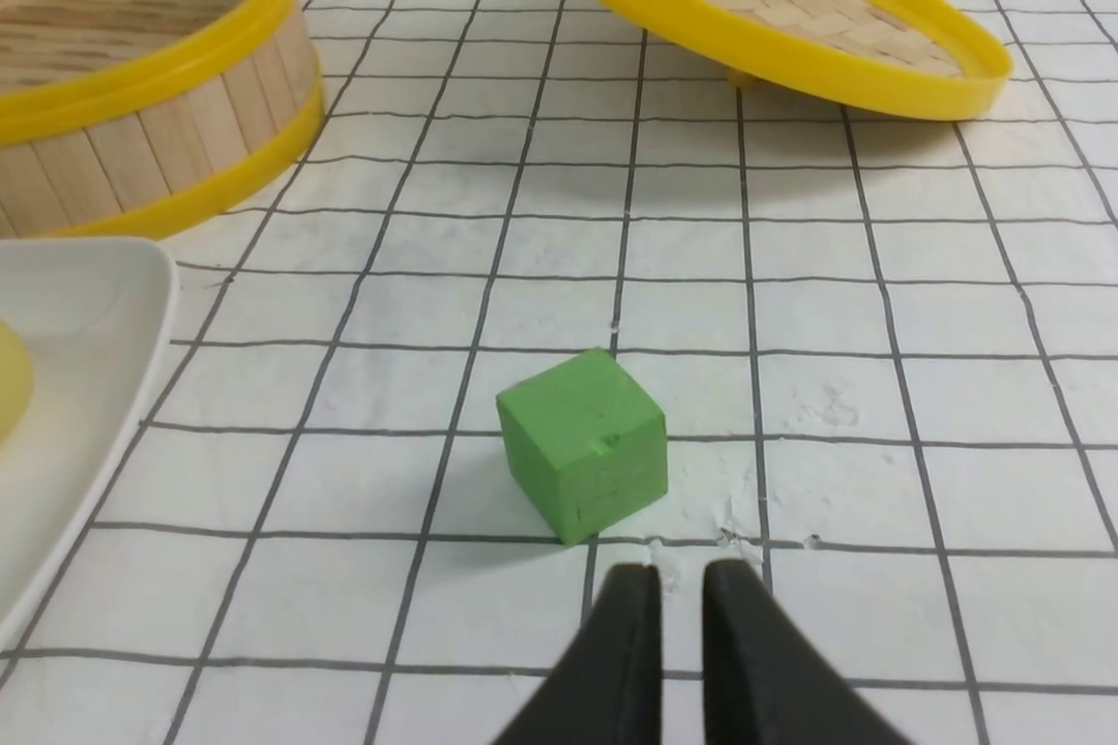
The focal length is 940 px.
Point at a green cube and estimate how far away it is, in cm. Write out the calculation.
Pixel: (581, 417)
Edge pixels: (546, 370), (628, 516)
Size in the image = √((628 − 546)² + (516 − 370)²) = 167 px
Real size ≈ 4.8 cm
Distance from the camera = focal length × real size / size in the image = 940 × 4.8 / 167 = 27.0 cm
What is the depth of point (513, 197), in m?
0.398
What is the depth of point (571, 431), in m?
0.248
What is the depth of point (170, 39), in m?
0.442
